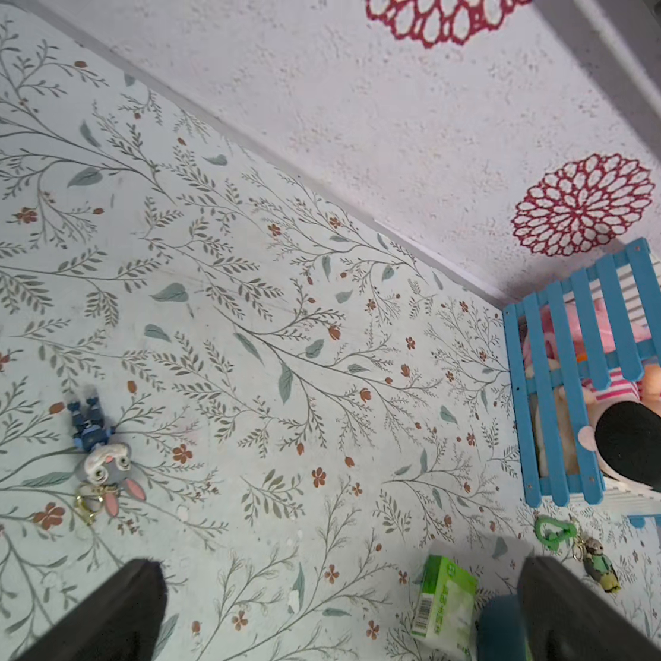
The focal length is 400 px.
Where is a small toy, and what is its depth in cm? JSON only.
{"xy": [100, 471], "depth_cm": 27.0}
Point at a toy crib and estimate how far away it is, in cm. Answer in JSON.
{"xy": [647, 295], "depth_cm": 49.3}
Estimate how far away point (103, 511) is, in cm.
28.2
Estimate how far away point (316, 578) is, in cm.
35.5
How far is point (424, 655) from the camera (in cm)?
39.1
